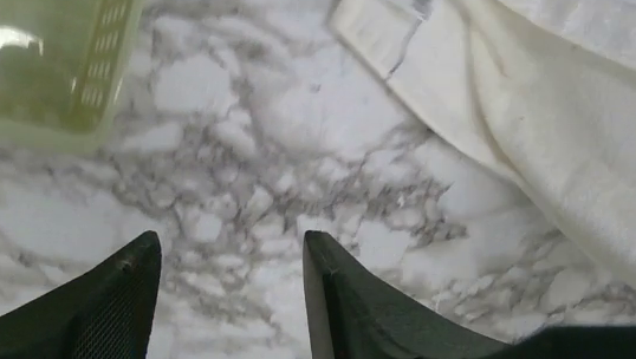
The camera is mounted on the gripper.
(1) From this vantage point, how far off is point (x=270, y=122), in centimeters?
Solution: 36.7
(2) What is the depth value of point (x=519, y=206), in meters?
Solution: 0.522
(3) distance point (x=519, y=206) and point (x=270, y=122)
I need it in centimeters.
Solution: 28.4
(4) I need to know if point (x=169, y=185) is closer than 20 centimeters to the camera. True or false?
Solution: false
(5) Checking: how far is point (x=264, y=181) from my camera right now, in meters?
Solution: 0.373
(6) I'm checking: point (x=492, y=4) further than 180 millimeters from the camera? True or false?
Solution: true
